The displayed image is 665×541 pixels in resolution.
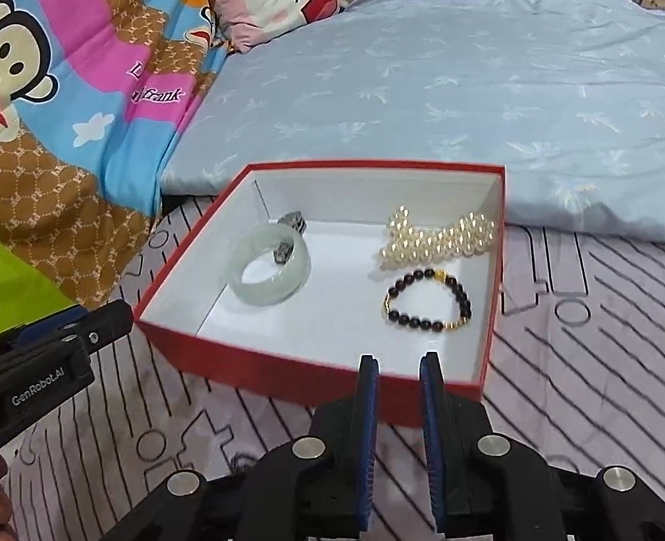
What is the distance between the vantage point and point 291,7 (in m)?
0.785

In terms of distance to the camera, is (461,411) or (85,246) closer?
(461,411)

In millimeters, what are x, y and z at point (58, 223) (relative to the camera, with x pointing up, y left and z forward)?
(54, 332, 406)

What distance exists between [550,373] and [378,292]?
0.451 ft

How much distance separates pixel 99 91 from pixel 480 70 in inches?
21.40

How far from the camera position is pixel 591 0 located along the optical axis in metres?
0.629

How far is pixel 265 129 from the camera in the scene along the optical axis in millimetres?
461

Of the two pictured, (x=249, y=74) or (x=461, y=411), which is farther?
(x=249, y=74)

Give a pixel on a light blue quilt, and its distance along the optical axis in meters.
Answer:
[526, 102], 0.395 meters

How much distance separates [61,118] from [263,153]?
0.311 meters

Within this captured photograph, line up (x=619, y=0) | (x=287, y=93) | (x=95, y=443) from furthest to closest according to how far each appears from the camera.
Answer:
1. (x=619, y=0)
2. (x=287, y=93)
3. (x=95, y=443)

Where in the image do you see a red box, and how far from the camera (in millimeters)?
[316,375], 205 millimeters

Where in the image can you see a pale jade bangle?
(268, 265)

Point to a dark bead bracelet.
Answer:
(428, 299)

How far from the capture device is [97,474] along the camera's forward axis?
0.797 ft

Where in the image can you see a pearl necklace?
(436, 236)

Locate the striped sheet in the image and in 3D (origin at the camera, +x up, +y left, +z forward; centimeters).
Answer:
(658,386), at (-7.5, -20.0, 18.8)

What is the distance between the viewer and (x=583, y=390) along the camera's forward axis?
0.206 m

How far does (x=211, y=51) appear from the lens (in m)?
0.723

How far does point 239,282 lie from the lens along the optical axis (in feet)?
1.045

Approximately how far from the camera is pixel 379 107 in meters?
0.443

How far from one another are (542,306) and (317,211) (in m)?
0.212

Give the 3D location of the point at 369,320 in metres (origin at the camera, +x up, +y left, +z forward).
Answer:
(-0.035, -0.026, 0.288)
